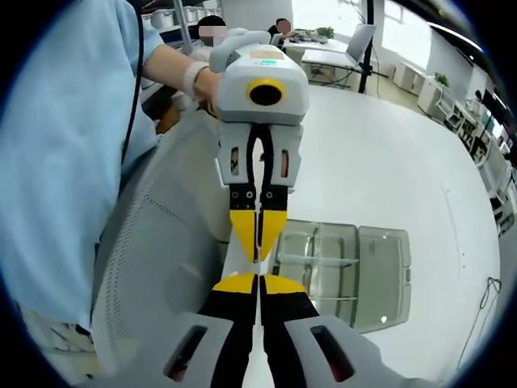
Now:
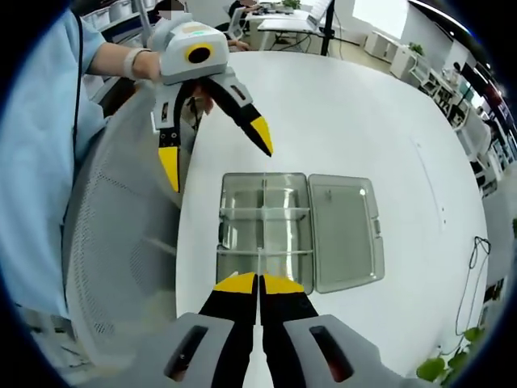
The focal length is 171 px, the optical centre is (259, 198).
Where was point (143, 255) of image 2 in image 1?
[180, 283]
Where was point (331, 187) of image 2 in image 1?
[375, 238]
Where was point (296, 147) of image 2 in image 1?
[344, 194]
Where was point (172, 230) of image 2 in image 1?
[212, 264]
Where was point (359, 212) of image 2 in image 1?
[395, 262]
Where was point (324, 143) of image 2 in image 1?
[368, 192]
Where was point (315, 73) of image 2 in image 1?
[357, 114]
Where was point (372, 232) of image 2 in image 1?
[403, 280]
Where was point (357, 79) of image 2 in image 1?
[394, 122]
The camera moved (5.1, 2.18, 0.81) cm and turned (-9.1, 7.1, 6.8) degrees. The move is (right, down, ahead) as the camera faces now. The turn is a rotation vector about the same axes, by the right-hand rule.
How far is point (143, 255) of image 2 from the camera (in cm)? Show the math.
Match in image 1: (180, 283)
Lens distortion: too large to triangulate
Depth by eye ≈ 22.5 cm
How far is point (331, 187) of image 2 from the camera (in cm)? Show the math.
Match in image 1: (375, 238)
Lens distortion: too large to triangulate
Depth by eye ≈ 24.0 cm
